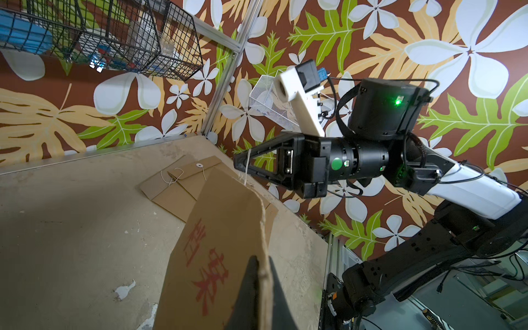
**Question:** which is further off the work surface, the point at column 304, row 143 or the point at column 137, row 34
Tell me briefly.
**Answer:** It's the point at column 304, row 143.

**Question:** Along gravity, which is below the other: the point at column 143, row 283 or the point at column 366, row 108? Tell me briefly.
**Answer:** The point at column 143, row 283 is lower.

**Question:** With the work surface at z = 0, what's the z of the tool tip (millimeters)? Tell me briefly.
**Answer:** The tips are 336 mm up.

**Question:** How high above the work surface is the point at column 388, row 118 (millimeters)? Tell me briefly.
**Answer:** Its height is 431 mm.

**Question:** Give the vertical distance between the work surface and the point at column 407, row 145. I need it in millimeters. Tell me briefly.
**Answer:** Its height is 421 mm.

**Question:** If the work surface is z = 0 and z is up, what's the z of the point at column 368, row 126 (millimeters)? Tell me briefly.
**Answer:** Its height is 413 mm.

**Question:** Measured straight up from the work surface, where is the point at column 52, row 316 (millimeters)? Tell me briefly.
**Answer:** Its height is 0 mm.

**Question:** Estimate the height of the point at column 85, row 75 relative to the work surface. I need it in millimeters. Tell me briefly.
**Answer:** Its height is 185 mm.

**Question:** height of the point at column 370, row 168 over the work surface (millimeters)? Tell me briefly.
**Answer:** It's 376 mm up.

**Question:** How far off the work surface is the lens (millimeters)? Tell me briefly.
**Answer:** The camera is at 415 mm.

